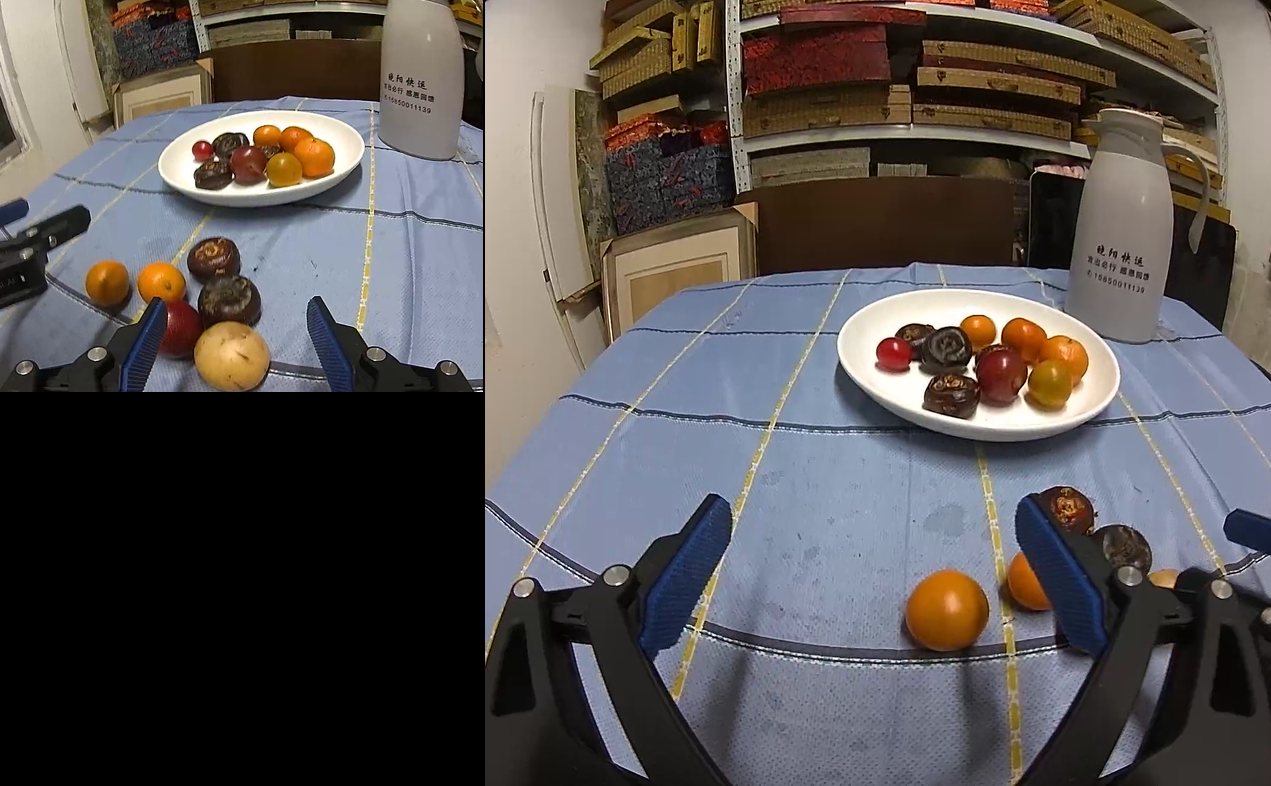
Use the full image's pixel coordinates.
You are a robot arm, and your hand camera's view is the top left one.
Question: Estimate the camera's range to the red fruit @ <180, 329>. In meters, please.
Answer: It's about 0.137 m away.

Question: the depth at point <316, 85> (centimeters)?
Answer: I'd estimate 104.9 cm.

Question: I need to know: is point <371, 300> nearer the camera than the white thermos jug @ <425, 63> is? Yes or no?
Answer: yes

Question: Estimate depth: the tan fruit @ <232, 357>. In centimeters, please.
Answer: Looks like 11.8 cm.

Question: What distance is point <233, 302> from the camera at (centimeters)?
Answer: Somewhere near 15.7 cm.

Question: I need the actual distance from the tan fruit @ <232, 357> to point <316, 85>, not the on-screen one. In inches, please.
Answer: 44.6 in

